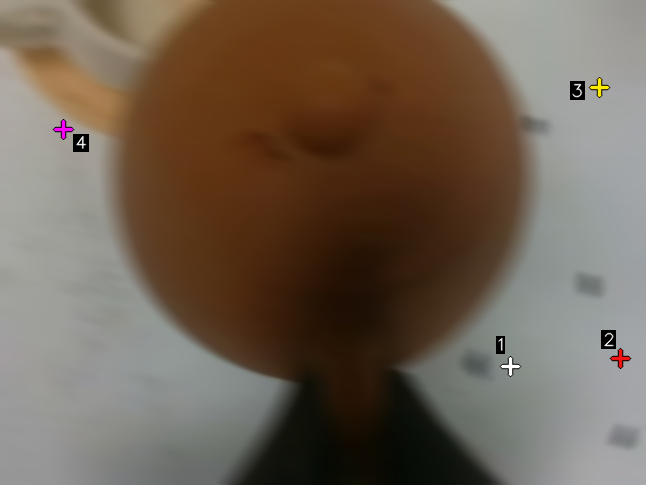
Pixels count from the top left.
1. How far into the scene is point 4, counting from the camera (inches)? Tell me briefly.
Point 4 sits about 7.4 in away.
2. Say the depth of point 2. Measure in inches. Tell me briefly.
Roughly 11.3 in from the viewpoint.
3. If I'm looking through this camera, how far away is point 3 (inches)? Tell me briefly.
Somewhere near 11.3 in.
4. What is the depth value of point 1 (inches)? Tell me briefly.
Roughly 10.2 in.
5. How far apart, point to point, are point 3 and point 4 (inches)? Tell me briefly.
I get 9.2 in.
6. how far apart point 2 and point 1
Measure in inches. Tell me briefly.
Close to 2.6 in.
